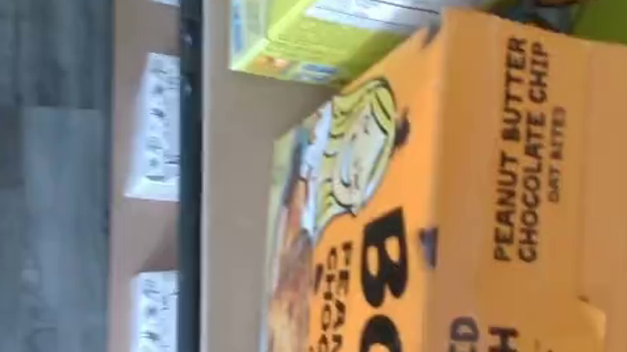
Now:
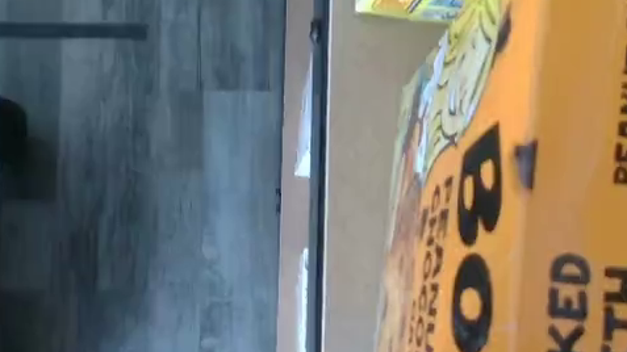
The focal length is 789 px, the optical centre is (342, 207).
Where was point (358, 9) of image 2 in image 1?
[232, 68]
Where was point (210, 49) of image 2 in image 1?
[30, 63]
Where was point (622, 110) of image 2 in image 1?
[498, 202]
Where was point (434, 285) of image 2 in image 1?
[336, 336]
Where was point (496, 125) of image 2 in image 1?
[399, 209]
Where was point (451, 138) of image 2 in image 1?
[347, 207]
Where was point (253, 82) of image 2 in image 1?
[77, 98]
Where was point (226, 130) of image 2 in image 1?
[49, 148]
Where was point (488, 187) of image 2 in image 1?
[394, 259]
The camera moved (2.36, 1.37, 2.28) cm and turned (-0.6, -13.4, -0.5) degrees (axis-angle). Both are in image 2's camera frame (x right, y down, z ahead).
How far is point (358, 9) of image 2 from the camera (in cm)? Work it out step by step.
In image 1: (232, 68)
Lens distortion: small
With the camera's turn undone = (232, 68) rotated by (0.6, 13.4, 0.5) degrees = (419, 60)
Disparity in x = 419 − 358 = 61 px
Pixels from centre = 419 − 342 = 77 px
Depth = (focal length × move right − pixels from centre × move ahead) / disparity = (789 × 2.36 − 77 × 2.28) / 61 = (1862.04 − 175.56) / 61 = 1686.48 / 61 = 27.6 cm
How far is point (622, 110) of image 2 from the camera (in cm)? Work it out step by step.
In image 1: (498, 202)
Lens distortion: small
With the camera's turn undone = (498, 202) rotated by (0.6, 13.4, 0.5) degrees = (703, 195)
Disparity in y = 195 − 110 = 85 px
Pixels from centre = 195 − 207 = -12 px
Depth = (focal length × move down − pixels from centre × move ahead) / disparity = (789 × 1.37 − (-12) × 2.28) / 85 = (1080.93 − (-27.36)) / 85 = 1108.29 / 85 = 13.0 cm
